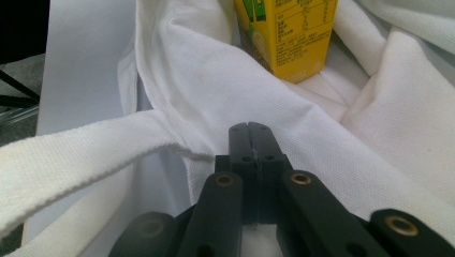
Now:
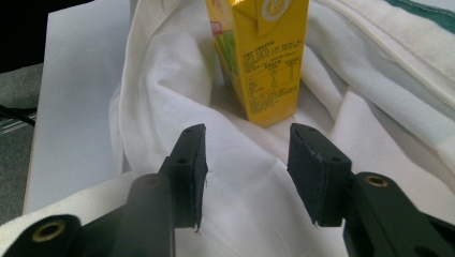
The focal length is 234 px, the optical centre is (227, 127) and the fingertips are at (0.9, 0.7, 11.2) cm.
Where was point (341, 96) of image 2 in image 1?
[385, 39]
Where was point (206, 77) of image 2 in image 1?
[225, 25]
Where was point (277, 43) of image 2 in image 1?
out of view
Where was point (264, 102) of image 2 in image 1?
[292, 50]
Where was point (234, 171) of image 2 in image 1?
[265, 114]
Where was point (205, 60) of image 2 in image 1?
[223, 8]
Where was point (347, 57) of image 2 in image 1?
out of view
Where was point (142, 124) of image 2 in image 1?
[157, 79]
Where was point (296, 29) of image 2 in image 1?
out of view
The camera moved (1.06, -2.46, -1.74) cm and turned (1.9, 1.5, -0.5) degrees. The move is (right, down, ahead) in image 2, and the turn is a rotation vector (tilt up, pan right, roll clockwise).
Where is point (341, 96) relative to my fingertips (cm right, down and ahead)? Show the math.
Match in image 1: (385, 39)
Lens distortion: small
With the camera's turn undone = (385, 39) rotated by (-1.9, -1.5, 0.5) degrees = (375, 50)
Disparity in y = 50 - 96 = -46 px
Pixels from centre = 50 - 127 = -77 px
Depth = (focal length · move down - pixels from centre · move ahead) / disparity = (234 · (-2.46) - (-77) · (-1.74)) / (-46) = (-575.64 - 133.98) / (-46) = -709.62 / (-46) = 15.4 cm
Right of the camera = (x - centre x) · depth / focal length = (341 - 227) · 15.4 / 234 = 7.5 cm
Down from the camera = (y - centre y) · depth / focal length = (96 - 127) · 15.4 / 234 = -2.0 cm
Offset = (right, down, depth) - fingertips = (7.5, -2.0, 15.4) - (0.9, 0.7, 11.2) = (6.6, -2.7, 4.2) cm
Would closing now pinch that exact spot? no
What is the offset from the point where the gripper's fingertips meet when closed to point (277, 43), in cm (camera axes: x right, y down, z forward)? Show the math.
Match in image 1: out of view, so can't triangulate
Depth by eye ≈ 12.7 cm
Right of the camera = (x - centre x) · depth / focal length = (277 - 227) · 12.7 / 234 = 2.7 cm
Down from the camera = (y - centre y) · depth / focal length = (43 - 127) · 12.7 / 234 = -4.6 cm
Offset = (right, down, depth) - fingertips = (2.7, -4.6, 12.7) - (0.9, 0.7, 11.2) = (1.8, -5.3, 1.5) cm
Would closing now pinch that exact spot? no
